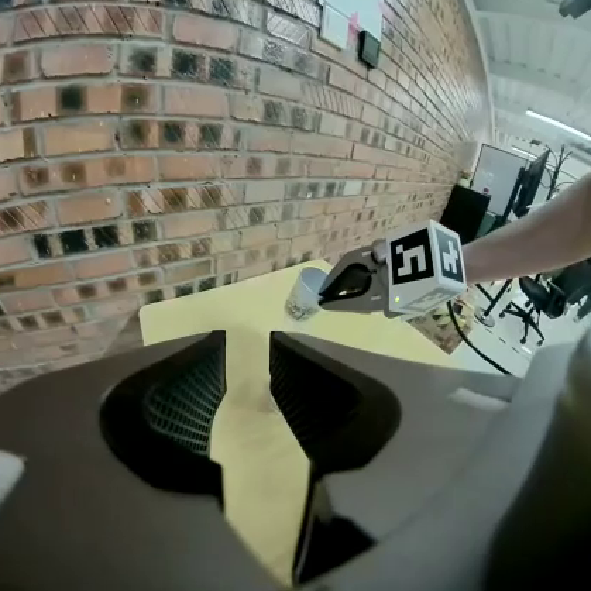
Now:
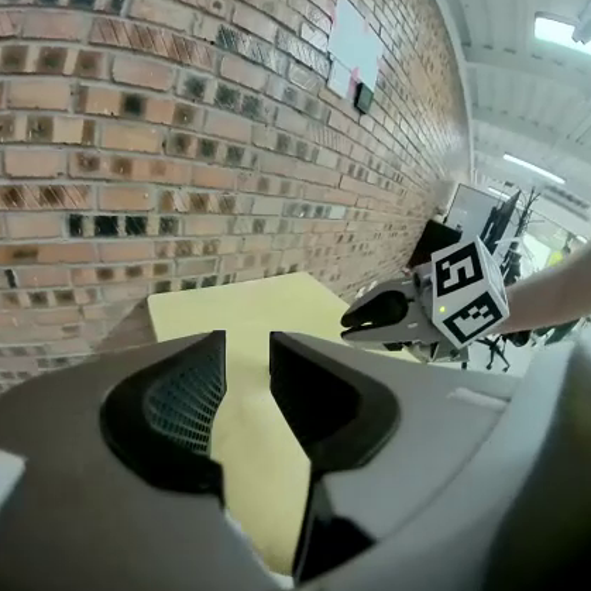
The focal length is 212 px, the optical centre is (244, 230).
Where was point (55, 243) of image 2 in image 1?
[28, 267]
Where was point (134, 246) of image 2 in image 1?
[110, 258]
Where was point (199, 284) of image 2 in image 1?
[196, 288]
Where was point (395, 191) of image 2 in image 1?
[417, 156]
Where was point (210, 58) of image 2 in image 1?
[158, 22]
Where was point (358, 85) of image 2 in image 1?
[361, 33]
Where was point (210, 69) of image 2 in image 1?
[160, 36]
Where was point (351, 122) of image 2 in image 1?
[358, 78]
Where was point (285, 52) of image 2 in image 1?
[258, 1]
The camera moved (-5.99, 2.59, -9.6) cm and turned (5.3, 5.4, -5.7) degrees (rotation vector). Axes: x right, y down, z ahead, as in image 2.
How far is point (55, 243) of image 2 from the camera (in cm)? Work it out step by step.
Same point in image 1: (28, 267)
Lens distortion: too large to triangulate
Depth by eye ~ 34.5 cm
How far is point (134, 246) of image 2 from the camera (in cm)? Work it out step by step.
Same point in image 1: (110, 258)
Lens distortion: too large to triangulate
Depth by eye ~ 44.3 cm
